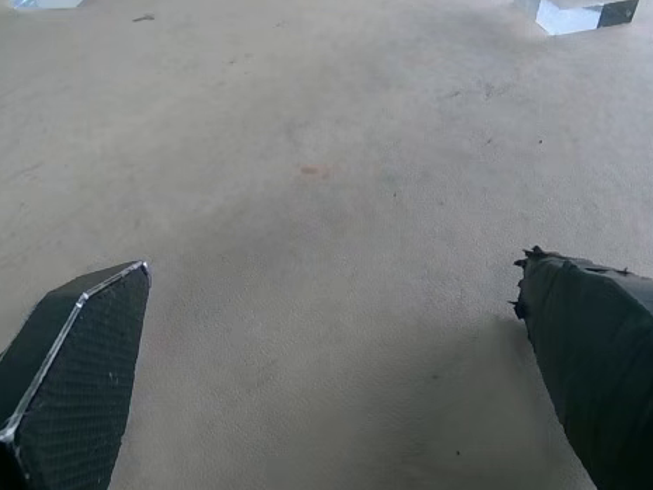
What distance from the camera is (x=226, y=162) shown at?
0.482ft

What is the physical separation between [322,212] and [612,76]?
0.108 m

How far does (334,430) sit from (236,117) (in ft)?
0.328

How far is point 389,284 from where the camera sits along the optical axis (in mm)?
116

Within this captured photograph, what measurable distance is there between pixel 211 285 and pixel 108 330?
0.038 meters

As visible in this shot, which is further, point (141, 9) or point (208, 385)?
point (141, 9)

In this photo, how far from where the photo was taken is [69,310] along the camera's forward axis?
71 mm

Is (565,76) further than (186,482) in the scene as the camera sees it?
Yes

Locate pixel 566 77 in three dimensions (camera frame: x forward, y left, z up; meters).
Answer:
(0.175, -0.073, 0.051)

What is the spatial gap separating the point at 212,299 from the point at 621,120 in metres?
0.122

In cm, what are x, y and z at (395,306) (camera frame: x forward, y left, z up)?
(11.3, -1.3, -1.2)

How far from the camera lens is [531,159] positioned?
0.146 metres

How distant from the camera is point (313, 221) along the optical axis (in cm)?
13.0

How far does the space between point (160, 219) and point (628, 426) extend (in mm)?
100

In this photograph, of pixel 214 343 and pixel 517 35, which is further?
pixel 517 35

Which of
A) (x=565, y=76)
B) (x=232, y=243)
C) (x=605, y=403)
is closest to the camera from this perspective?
(x=605, y=403)

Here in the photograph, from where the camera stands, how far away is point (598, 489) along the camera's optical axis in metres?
0.079

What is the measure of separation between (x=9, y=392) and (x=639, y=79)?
7.29 inches

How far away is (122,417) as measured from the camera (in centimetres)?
8.0

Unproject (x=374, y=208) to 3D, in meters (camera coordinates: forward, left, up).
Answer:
(0.133, -0.011, 0.008)

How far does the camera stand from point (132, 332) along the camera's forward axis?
8.7cm

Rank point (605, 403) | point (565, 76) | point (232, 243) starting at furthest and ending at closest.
point (565, 76)
point (232, 243)
point (605, 403)

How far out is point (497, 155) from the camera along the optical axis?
0.147m
